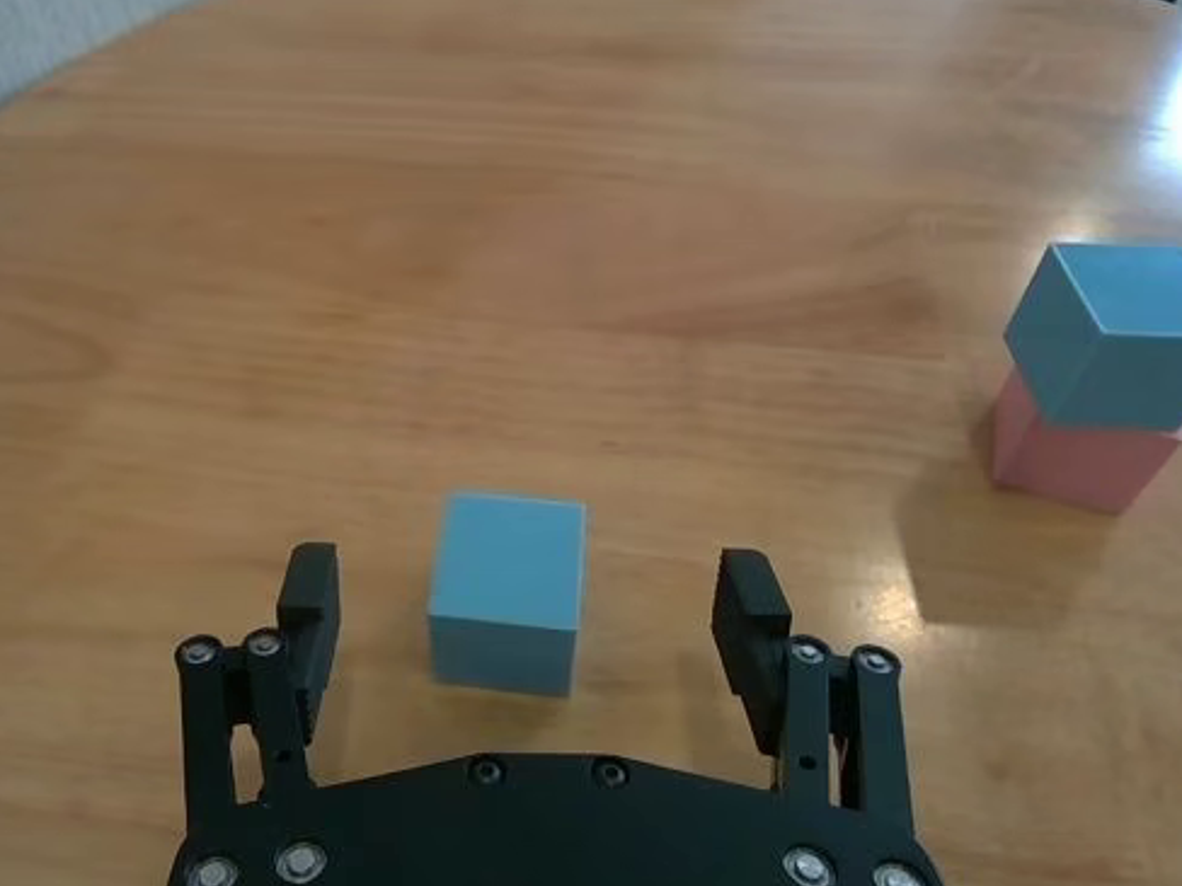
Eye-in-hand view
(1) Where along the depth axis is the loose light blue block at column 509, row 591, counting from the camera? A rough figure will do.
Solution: Around 19 cm.
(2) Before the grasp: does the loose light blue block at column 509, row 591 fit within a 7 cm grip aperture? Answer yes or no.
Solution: Yes.
